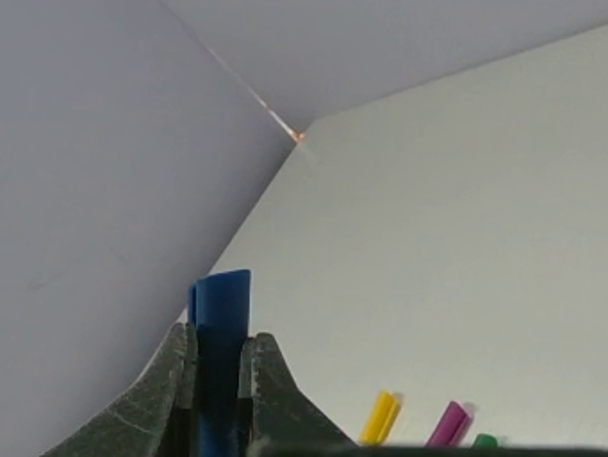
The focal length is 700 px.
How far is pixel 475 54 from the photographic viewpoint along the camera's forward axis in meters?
0.730

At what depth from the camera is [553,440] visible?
14.90 inches

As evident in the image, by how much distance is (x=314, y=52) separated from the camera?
84.4cm

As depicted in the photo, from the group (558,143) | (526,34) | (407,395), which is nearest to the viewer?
(407,395)

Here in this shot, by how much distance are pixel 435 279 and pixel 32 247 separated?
461 millimetres

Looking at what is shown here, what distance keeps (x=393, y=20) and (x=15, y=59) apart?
16.41 inches

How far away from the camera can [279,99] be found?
95.1cm

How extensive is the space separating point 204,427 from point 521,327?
35.6 cm

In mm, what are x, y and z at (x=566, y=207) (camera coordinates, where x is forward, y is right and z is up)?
(503, 183, 14)

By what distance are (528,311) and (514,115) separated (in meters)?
0.233

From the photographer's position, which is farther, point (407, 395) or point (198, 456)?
point (407, 395)

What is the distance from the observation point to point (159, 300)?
855 mm

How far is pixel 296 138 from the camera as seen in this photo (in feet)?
3.285

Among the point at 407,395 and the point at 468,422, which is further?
the point at 407,395

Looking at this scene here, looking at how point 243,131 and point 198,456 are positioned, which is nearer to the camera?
point 198,456

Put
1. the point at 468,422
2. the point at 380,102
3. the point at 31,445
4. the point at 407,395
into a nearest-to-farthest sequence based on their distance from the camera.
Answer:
1. the point at 468,422
2. the point at 407,395
3. the point at 31,445
4. the point at 380,102

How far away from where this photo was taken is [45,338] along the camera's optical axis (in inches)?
30.15

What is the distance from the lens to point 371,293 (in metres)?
0.585

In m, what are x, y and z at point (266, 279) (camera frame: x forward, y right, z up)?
(0.730, -0.040, -0.053)

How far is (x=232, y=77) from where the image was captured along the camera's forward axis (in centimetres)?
95.0

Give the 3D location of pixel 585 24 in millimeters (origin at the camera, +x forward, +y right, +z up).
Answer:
(643, 248, 180)

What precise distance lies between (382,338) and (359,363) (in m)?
0.026

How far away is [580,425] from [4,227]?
0.613 metres
